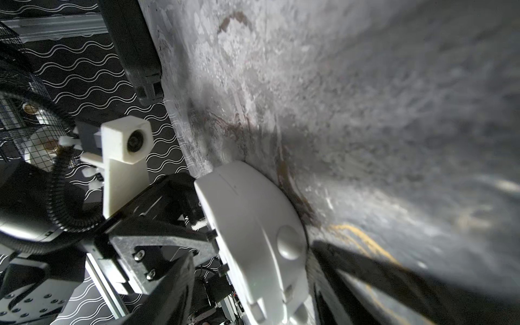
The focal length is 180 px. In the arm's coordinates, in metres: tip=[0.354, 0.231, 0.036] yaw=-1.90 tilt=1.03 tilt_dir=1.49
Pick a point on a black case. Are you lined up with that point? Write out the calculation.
Black case: pixel (125, 23)
Spot straight below the gripper: (296, 234)
Error right in the picture ≈ -0.426 m
Error up in the picture ≈ 0.074 m
Picture right, in the arm's axes = (cos(yaw), sin(yaw)) = (cos(-1.90), sin(-1.90)) = (-0.323, -0.946)
Picture up, in the arm's axes = (-sin(yaw), cos(yaw)) = (0.946, -0.323)
Move = error right · picture right + error up · picture up = -0.426 · (-0.323, -0.946) + 0.074 · (0.946, -0.323) = (0.208, 0.379) m
New position = tip + move = (0.354, 0.231) + (0.208, 0.379) = (0.562, 0.610) m
Length of the move = √(0.208² + 0.379²) = 0.432 m
Lined up (within 0.02 m)? 0.432 ≥ 0.02, so no
